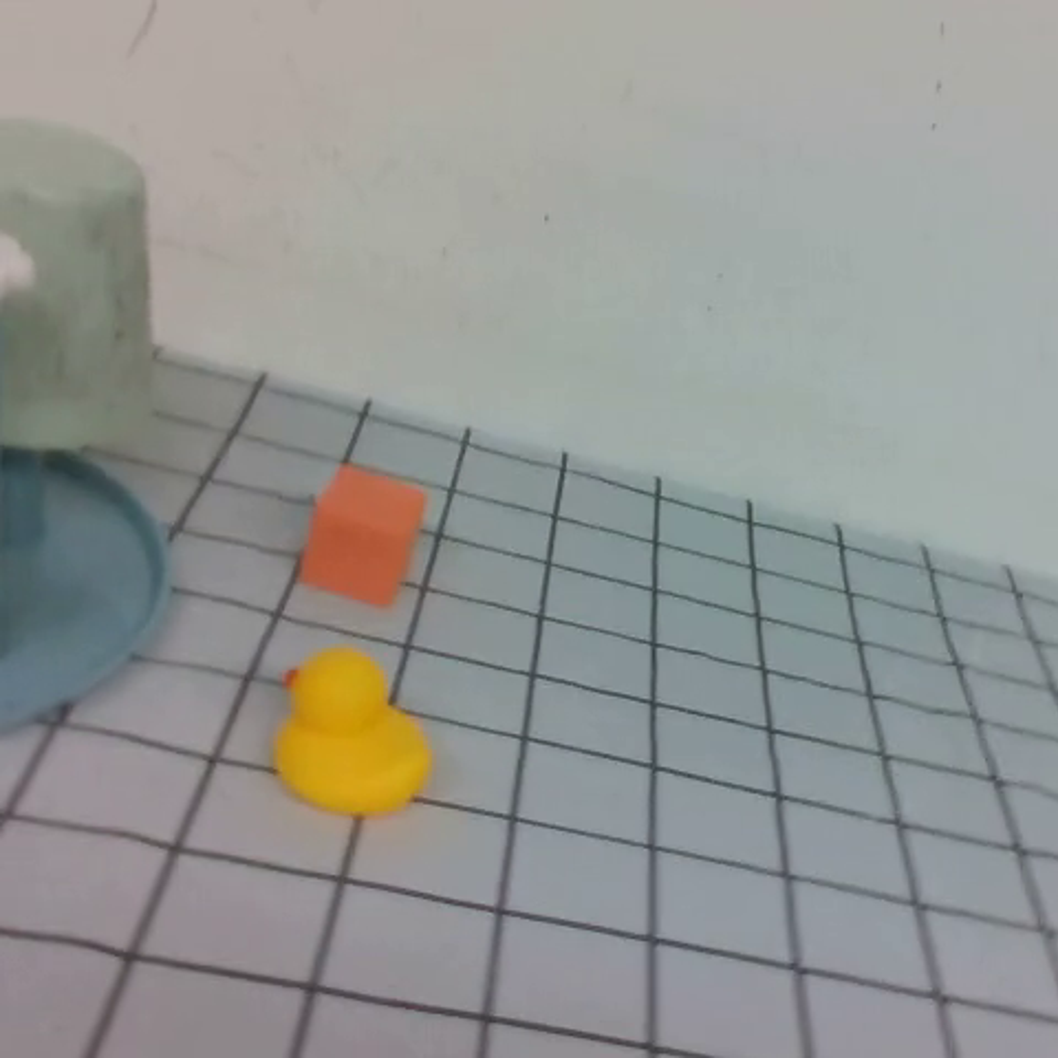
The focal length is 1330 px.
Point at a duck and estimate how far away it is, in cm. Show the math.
Position in the image: (351, 737)
Edges: (296, 673), (391, 811)
Apparent span = √((391 - 296)² + (811 - 673)²) = 168 px
Actual span ≈ 5.5 cm
Depth = focal length · actual span / apparent span = 1330 · 5.5 / 168 = 43.5 cm
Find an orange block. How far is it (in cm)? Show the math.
Position in the image: (362, 530)
Edges: (344, 596), (380, 474)
Apparent span = √((380 - 344)² + (596 - 474)²) = 127 px
Actual span ≈ 5.3 cm
Depth = focal length · actual span / apparent span = 1330 · 5.3 / 127 = 55.5 cm
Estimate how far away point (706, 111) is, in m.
0.601
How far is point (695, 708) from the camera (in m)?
0.547
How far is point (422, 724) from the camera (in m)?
0.487
